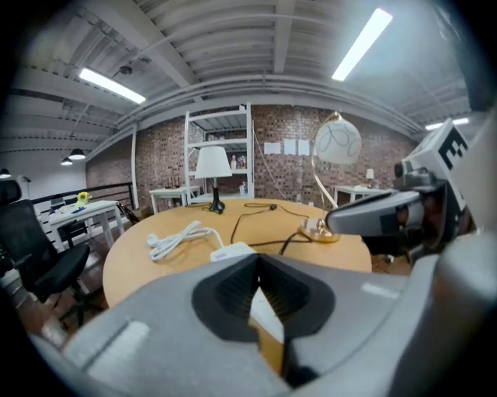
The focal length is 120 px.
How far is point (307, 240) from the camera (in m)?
0.31
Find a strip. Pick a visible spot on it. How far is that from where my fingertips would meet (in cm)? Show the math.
Where the fingertips would meet: at (258, 249), depth ≈ 11.0 cm
Strip: at (232, 250), depth ≈ 23.8 cm
Ahead = object depth − fingertip depth = 23.8 − 11.0 = 12.8 cm
Right of the fingertips ≈ -4.8 cm
Down from the fingertips ≈ 6.6 cm
Total distance = √(ahead² + right² + down²) = √(12.8² + (-4.8)² + 6.6²) = 15.2 cm
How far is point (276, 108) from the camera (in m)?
1.69
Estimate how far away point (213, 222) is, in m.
0.47
